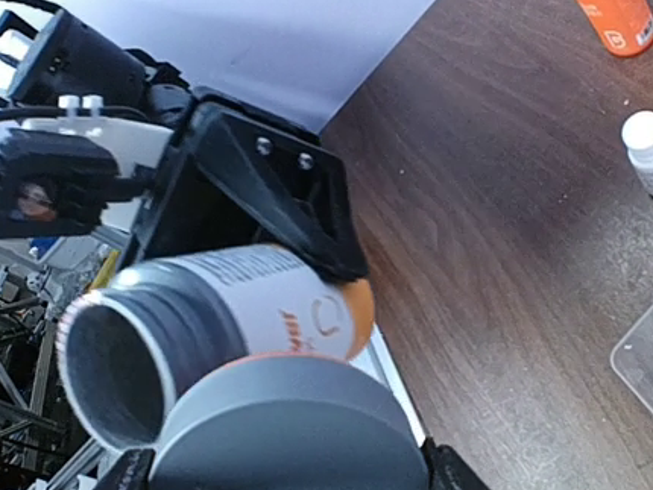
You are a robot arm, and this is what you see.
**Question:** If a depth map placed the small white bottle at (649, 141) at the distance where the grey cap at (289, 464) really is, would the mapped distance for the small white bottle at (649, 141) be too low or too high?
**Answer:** too low

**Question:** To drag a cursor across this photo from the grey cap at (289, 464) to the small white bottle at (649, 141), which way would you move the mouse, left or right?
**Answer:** right

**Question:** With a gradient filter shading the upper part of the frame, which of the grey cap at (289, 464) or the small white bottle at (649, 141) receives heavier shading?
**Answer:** the small white bottle

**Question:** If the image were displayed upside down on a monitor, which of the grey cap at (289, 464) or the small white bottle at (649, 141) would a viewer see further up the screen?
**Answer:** the grey cap

